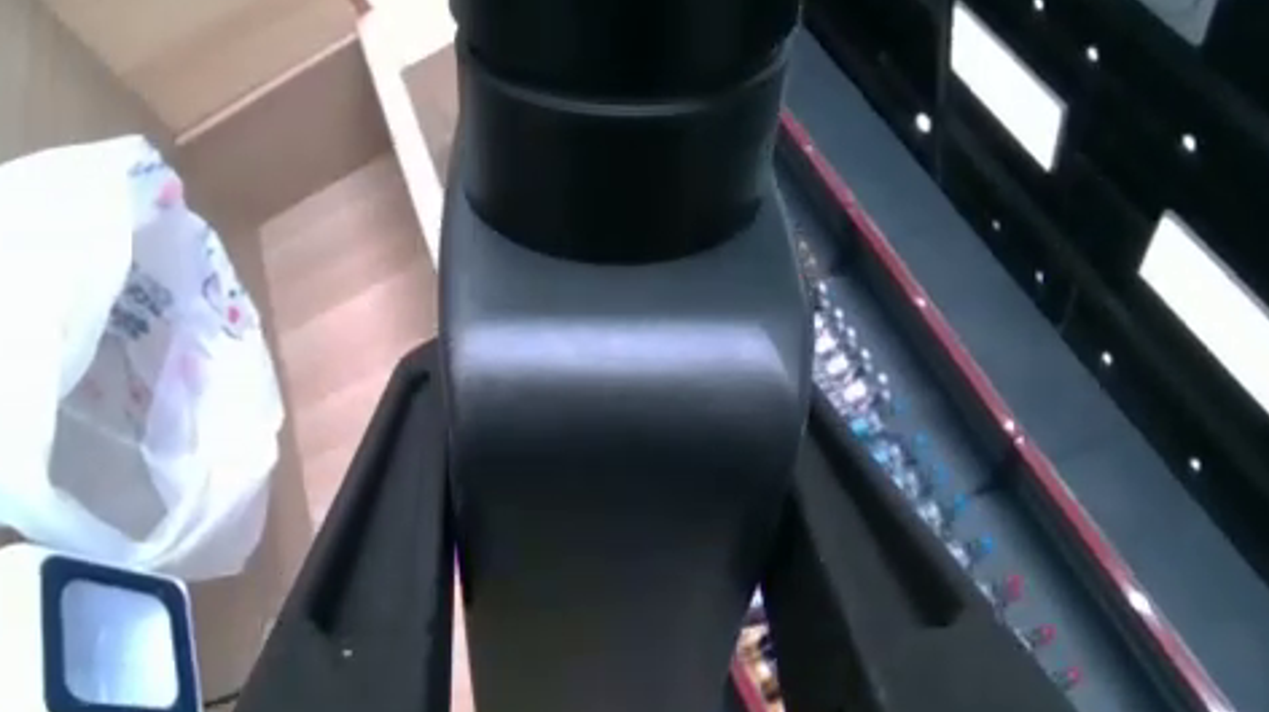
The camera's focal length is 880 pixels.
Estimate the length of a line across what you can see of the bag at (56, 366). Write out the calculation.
Actual span ≈ 21.8 cm
Edges: (17, 159), (92, 558)
Span in the image = √((92 − 17)² + (558 − 159)²) = 406 px
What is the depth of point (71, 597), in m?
0.424
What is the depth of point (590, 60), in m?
0.068
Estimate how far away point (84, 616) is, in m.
0.425
